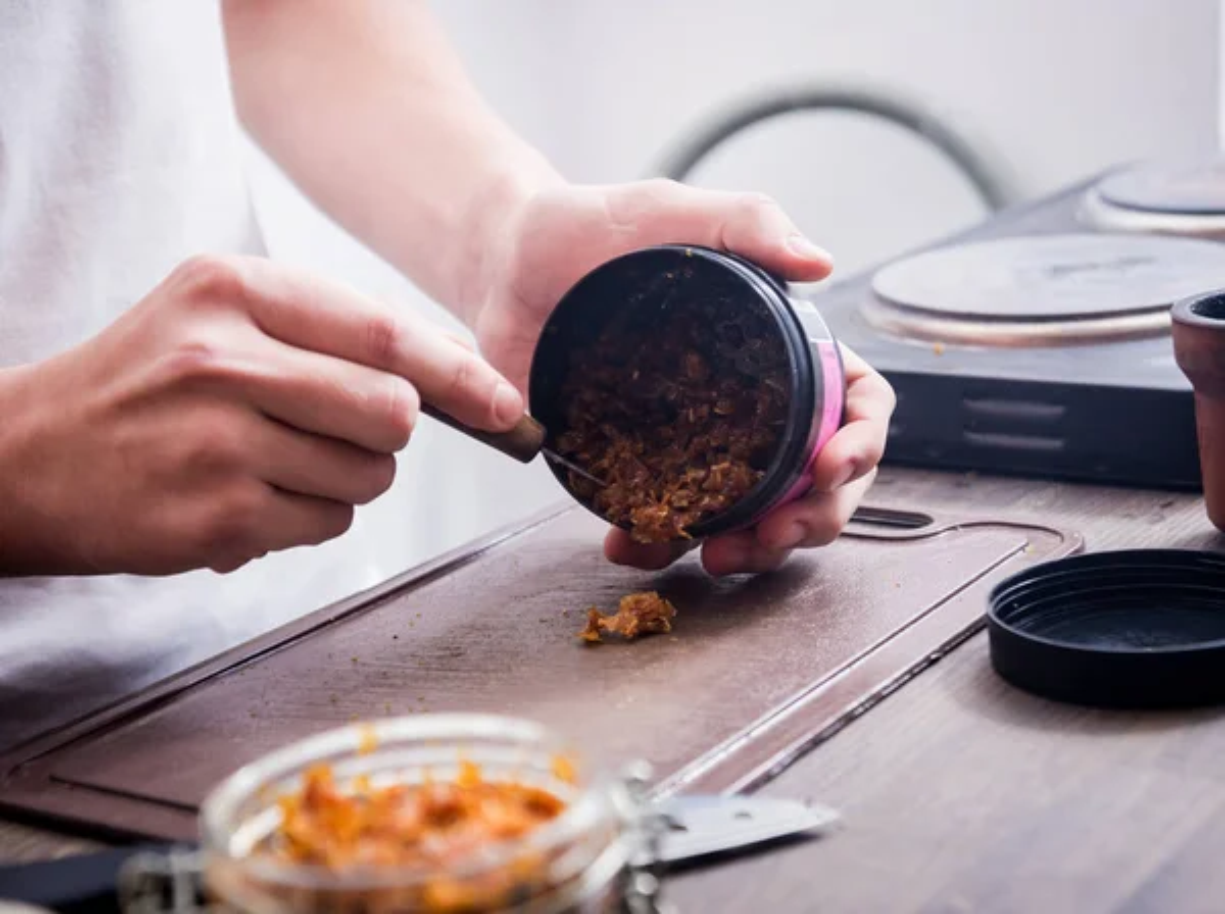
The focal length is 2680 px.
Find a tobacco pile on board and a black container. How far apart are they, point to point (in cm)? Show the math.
Tobacco pile on board: pixel (631, 619), depth: about 70.3 cm
Black container: pixel (693, 286), depth: about 73.3 cm
Difference in the image plane: about 9.1 cm
Depth difference = 73.3 - 70.3 = 3.0 cm
Straight-line distance = sqrt(difference in the image plane^2 + depth difference^2) = sqrt(9.1^2 + 3.0^2) = 9.6 cm
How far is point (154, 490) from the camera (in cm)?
67.0
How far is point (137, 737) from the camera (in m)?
0.667
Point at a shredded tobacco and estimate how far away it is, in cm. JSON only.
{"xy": [405, 821], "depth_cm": 52.9}
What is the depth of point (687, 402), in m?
0.745
